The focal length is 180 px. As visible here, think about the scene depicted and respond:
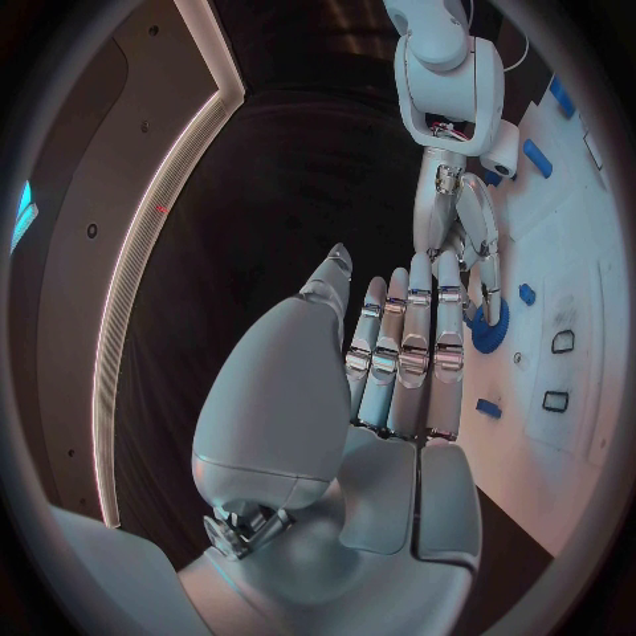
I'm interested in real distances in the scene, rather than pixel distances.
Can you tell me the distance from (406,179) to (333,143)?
39.8 centimetres

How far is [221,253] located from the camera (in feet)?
2.556

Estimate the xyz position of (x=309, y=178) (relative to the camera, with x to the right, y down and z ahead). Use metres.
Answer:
(-0.053, -0.528, 0.753)

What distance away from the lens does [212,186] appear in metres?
0.866

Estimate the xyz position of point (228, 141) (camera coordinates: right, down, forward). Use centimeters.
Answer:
(-63.8, -98.4, 92.1)

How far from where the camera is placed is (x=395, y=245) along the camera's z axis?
64.8 centimetres

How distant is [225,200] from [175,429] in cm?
103.5

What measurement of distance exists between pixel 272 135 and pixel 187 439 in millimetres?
1436

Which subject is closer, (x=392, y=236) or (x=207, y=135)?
(x=392, y=236)

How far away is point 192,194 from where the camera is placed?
890mm

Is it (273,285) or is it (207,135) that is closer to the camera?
(273,285)

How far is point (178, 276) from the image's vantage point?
817 millimetres

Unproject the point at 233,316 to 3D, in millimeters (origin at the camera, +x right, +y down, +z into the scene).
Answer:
(-373, -9, 727)

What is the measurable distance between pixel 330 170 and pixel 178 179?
3.513ft

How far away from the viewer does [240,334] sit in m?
0.710

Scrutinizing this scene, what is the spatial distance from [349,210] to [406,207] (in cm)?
24.6

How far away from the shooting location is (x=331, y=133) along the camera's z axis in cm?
77.9

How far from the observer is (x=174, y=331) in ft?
2.556

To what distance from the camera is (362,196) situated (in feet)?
2.291

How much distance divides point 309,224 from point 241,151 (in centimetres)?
69.0
